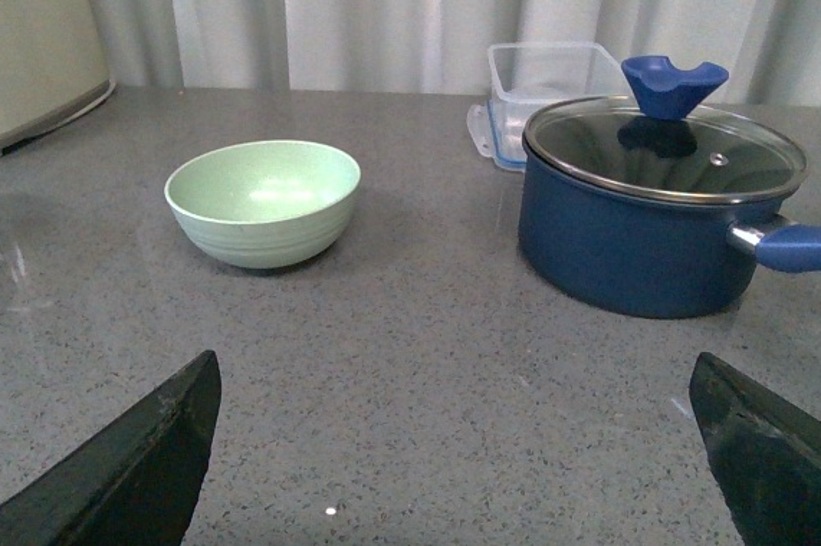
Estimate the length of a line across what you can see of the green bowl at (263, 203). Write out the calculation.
Physical size ≈ 12.2 cm
Edges: (170, 204), (354, 204)
Apparent size = 354 − 170 = 184 px
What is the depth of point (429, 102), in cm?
71.5
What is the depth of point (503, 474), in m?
0.258
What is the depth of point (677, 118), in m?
0.356
